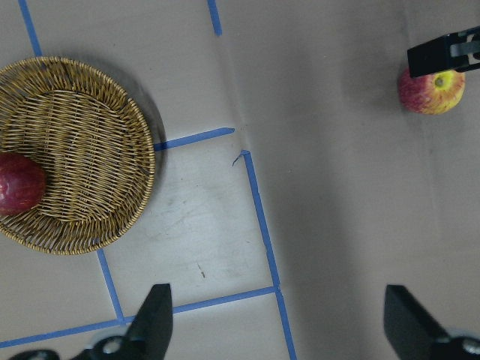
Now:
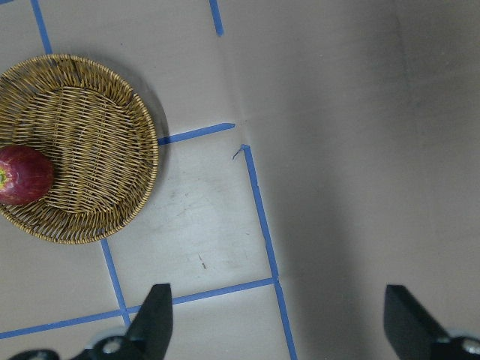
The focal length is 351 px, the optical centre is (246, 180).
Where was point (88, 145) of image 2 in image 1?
[82, 151]
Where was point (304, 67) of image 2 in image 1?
[306, 69]
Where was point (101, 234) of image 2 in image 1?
[96, 244]
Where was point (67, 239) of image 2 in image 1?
[61, 250]
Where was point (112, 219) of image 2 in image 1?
[108, 228]
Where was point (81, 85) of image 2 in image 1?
[73, 89]
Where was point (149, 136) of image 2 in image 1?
[145, 143]
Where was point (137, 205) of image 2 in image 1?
[133, 214]
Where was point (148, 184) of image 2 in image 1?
[145, 193]
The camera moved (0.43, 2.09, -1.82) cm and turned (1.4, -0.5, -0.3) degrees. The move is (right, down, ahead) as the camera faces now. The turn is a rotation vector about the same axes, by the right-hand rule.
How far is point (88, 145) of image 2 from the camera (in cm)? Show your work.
Match in image 1: (82, 151)
Lens distortion: small
With the camera's turn undone = (82, 151) rotated by (-1.4, 0.5, 0.3) degrees = (86, 159)
Parallax in y = 159 - 145 = 14 px
Pixels from centre = 159 - 180 = -21 px
Depth = (focal length * move down - pixels from centre * move ahead) / parallax = (351 * 2.09 - (-21) * (-1.82)) / 14 = (733.59 - 38.22) / 14 = 695.37 / 14 = 49.7 cm
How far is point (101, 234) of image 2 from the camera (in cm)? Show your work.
Match in image 1: (96, 244)
Lens distortion: small
With the camera's turn undone = (96, 244) rotated by (-1.4, 0.5, 0.3) degrees = (99, 252)
Parallax in y = 252 - 234 = 18 px
Pixels from centre = 252 - 180 = 72 px
Depth = (focal length * move down - pixels from centre * move ahead) / parallax = (351 * 2.09 - 72 * (-1.82)) / 18 = (733.59 - (-131.04)) / 18 = 864.63 / 18 = 48.0 cm
